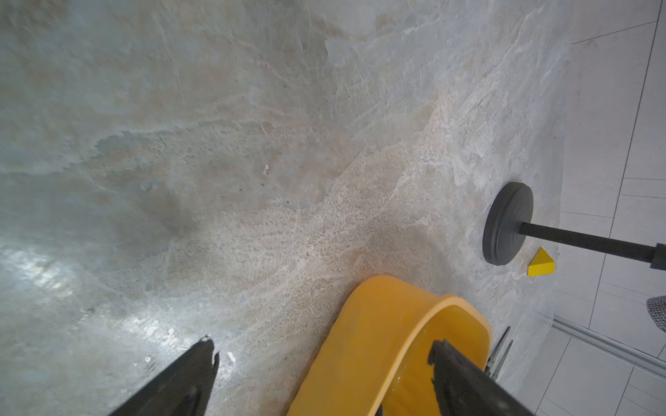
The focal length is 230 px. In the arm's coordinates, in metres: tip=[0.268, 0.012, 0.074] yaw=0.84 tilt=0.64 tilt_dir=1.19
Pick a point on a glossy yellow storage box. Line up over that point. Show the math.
Glossy yellow storage box: at (371, 367)
Where the gripper would land: (267, 280)
Offset right in the image ≈ 0.047 m
Offset up in the image ≈ -0.051 m
Image right, in the arm's axes = (cos(yaw), sin(yaw)) = (cos(0.84), sin(0.84)) = (0.667, 0.745)
Image up, in the arm's axes = (-sin(yaw), cos(yaw)) = (-0.745, 0.667)
Move = offset right × image right + offset up × image up = 0.047 × (0.667, 0.745) + (-0.051) × (-0.745, 0.667) = (0.069, 0.001) m
New position = tip + move = (0.268, 0.012) + (0.069, 0.001) = (0.337, 0.013) m
Distance to move = √(0.069² + 0.001²) = 0.069 m
Lined up before the move (within 0.02 m)? 0.069 ≥ 0.02, so no
